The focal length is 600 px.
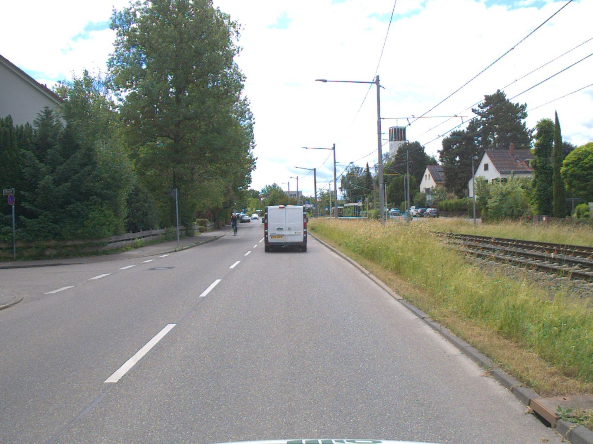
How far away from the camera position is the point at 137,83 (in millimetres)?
43242

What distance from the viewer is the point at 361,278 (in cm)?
1435

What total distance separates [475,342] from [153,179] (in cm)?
4091

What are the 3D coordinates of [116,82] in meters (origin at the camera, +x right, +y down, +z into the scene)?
(-12.77, -9.47, 42.65)

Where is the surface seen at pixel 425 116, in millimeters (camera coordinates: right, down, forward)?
(7677, -5991, 35466)

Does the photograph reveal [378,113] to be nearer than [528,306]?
No

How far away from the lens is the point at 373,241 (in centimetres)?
1894

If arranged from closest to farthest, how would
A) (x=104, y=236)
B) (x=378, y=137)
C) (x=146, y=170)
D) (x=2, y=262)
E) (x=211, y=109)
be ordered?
(x=2, y=262) → (x=104, y=236) → (x=378, y=137) → (x=211, y=109) → (x=146, y=170)

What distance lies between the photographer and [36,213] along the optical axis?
25.8m

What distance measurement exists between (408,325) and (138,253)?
20994mm

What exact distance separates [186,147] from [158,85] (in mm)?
6021

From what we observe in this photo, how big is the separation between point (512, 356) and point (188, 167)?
128 ft

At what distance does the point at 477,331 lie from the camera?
7485 mm

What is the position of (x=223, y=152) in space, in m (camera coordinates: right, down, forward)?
(-4.98, -4.56, 41.00)

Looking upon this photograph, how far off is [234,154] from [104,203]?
14678mm

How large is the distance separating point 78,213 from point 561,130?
1508 inches

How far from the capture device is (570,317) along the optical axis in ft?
23.0

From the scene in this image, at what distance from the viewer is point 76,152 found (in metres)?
27.9

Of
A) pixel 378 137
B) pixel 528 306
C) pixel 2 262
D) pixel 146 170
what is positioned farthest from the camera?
pixel 146 170

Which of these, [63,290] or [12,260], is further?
[12,260]

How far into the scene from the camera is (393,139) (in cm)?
3538

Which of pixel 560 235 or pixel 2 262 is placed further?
pixel 560 235

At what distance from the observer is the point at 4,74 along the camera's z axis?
1310 inches
